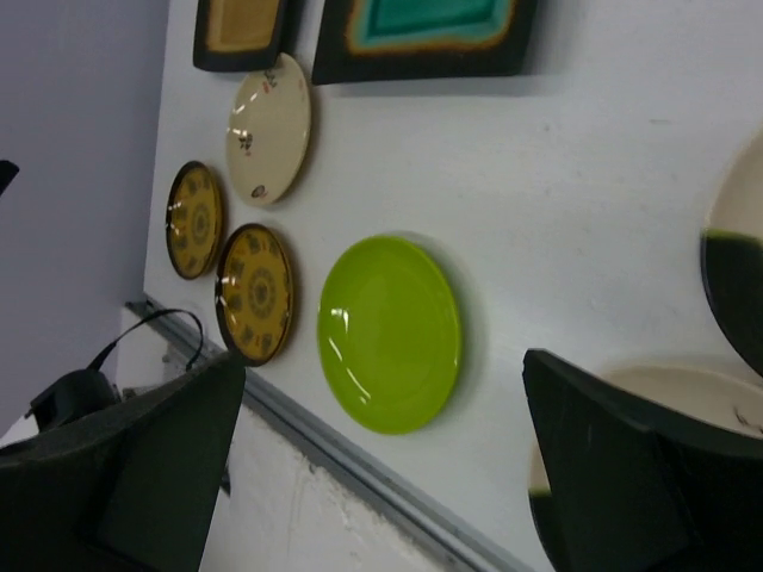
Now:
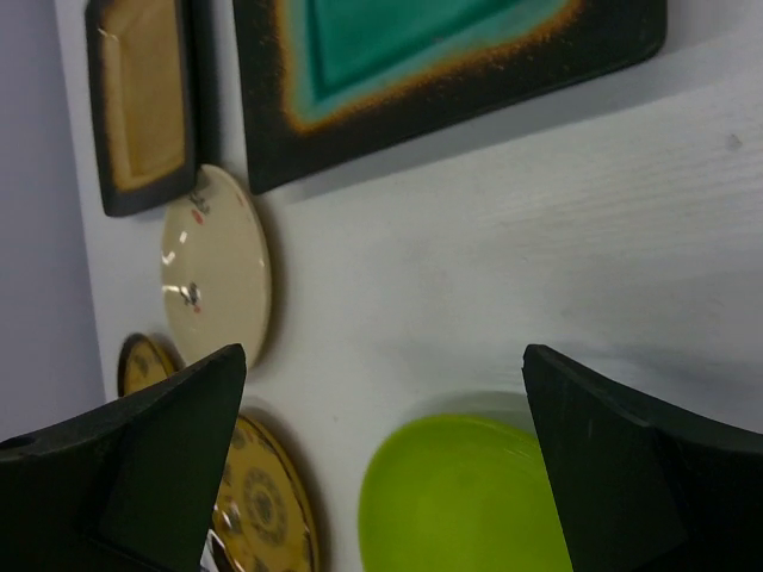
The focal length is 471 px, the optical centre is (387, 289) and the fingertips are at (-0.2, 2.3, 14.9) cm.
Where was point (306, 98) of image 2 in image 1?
[362, 32]
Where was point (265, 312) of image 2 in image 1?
[296, 167]
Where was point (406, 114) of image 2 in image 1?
[412, 65]
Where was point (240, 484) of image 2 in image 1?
[248, 277]
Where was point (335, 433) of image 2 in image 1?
[321, 250]
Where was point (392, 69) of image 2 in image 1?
[412, 34]
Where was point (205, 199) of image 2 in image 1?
[275, 77]
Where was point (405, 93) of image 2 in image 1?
[415, 51]
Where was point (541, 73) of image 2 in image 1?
[476, 65]
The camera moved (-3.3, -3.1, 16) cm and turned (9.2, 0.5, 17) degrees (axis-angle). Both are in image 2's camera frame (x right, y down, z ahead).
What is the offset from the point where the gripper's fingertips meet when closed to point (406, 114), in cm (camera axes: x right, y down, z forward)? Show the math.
Match in image 1: (412, 65)
Lens distortion: small
With the camera's turn undone = (412, 65) rotated by (-9.2, -0.5, -17) degrees = (355, 154)
Disparity in x = 355 - 406 = -51 px
Pixels from centre = 355 - 387 = -32 px
Depth = (focal length * move right - pixels from centre * move ahead) / disparity = (471 * (-3.3) - (-32) * 16) / (-51) = (-1554.3 - (-512)) / (-51) = -1042.3 / (-51) = 20.4 cm
Right of the camera = (x - centre x) * depth / focal length = (406 - 387) * 20.4 / 471 = 0.8 cm
Down from the camera = (y - centre y) * depth / focal length = (114 - 289) * 20.4 / 471 = -7.6 cm
Offset = (right, down, depth) - fingertips = (0.8, -7.6, 20.4) - (-0.2, 2.3, 14.9) = (1.0, -9.9, 5.5) cm
Between the fingers? no
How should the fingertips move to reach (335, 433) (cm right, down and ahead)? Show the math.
Match in image 1: (321, 250)
Lens distortion: small
With the camera's turn undone = (321, 250) rotated by (-9.2, -0.5, -17) degrees = (319, 346)
Disparity in y = 346 - 433 = -87 px
Pixels from centre = 346 - 289 = 57 px
Depth = (focal length * move down - pixels from centre * move ahead) / disparity = (471 * (-3.1) - 57 * 16) / (-87) = (-1460.1 - 912) / (-87) = -2372.1 / (-87) = 27.3 cm
Right of the camera = (x - centre x) * depth / focal length = (335 - 387) * 27.3 / 471 = -3.0 cm
Down from the camera = (y - centre y) * depth / focal length = (433 - 289) * 27.3 / 471 = 8.3 cm
Offset = (right, down, depth) - fingertips = (-3.0, 8.3, 27.3) - (-0.2, 2.3, 14.9) = (-2.8, 6.0, 12.4) cm
Between the fingers? no
